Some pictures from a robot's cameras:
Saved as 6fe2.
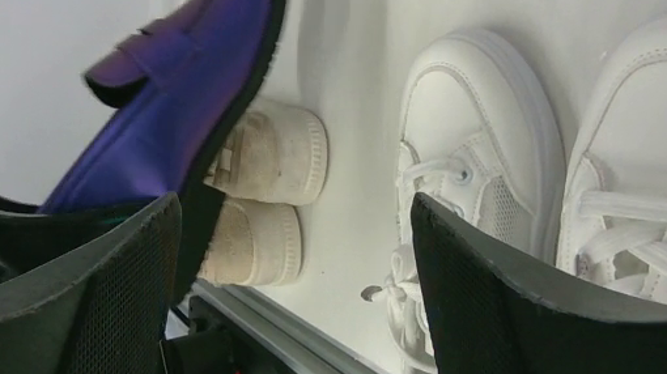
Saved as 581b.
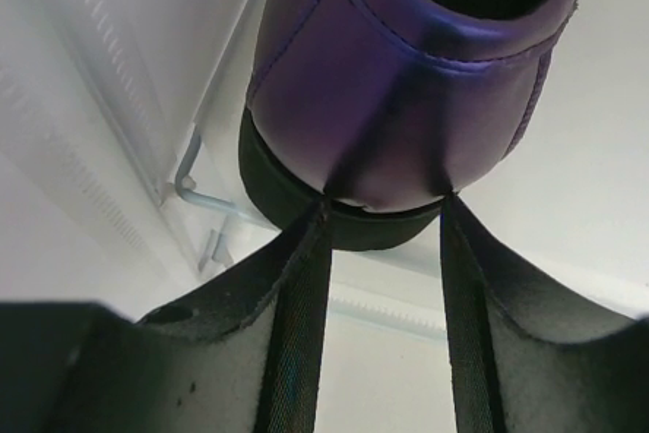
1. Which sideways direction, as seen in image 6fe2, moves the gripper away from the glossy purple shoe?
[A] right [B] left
A
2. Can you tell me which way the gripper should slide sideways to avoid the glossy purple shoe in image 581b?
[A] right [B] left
B
